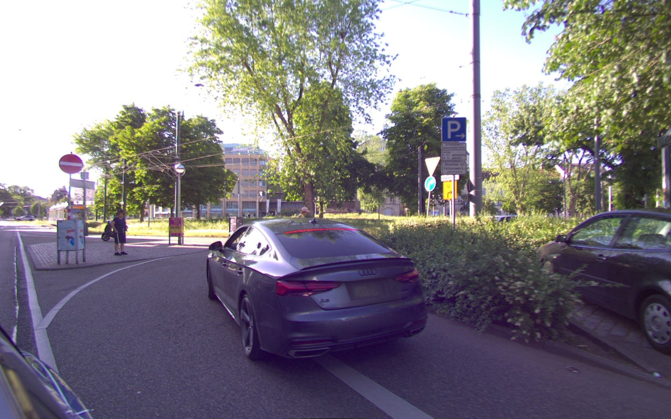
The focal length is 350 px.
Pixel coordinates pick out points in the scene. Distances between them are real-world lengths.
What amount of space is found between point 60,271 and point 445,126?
10.8 meters

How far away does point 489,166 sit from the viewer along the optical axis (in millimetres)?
55462

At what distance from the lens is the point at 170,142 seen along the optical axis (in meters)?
36.0

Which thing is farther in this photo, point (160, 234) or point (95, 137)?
point (95, 137)

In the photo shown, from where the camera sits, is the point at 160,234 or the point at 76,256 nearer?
the point at 76,256

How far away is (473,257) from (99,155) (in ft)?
188

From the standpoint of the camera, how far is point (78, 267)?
9.92m

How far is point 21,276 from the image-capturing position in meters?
8.67

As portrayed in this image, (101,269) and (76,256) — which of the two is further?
(76,256)

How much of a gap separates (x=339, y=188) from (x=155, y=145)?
19802 millimetres

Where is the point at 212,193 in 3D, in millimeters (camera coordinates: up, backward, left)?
(1694, -42316, 14265)

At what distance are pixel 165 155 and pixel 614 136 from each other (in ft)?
121

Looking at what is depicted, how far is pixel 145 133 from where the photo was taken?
3636cm

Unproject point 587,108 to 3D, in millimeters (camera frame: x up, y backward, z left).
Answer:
(2073, -7414, -5481)

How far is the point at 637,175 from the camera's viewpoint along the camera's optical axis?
3000 centimetres

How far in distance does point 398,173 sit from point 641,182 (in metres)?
20.3

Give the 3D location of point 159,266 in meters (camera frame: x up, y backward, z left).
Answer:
(-1.61, -9.84, 4.81)

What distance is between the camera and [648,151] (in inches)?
1132

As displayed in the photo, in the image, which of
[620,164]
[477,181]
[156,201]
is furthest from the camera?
[156,201]

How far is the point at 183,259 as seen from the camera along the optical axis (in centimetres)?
1122

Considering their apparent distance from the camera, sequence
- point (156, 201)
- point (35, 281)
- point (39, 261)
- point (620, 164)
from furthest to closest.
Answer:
point (156, 201)
point (620, 164)
point (39, 261)
point (35, 281)

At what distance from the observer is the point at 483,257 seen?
4867mm

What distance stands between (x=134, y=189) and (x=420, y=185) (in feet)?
117
